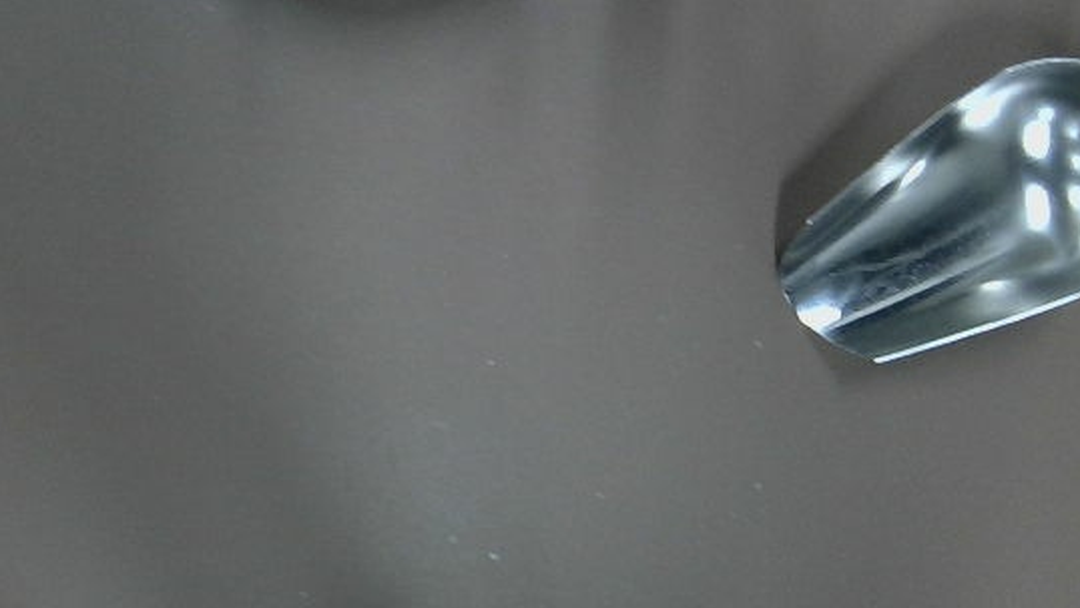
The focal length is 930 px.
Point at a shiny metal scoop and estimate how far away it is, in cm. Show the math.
Position in the image: (978, 227)
Opposite edges: (925, 124), (1010, 321)
Apparent size = √((1010 − 925)² + (321 − 124)²) = 215 px
Real size ≈ 9.1 cm
Depth = focal length × real size / apparent size = 930 × 9.1 / 215 = 39.4 cm
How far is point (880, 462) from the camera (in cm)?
41.0
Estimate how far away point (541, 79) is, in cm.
37.0
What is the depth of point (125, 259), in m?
0.36
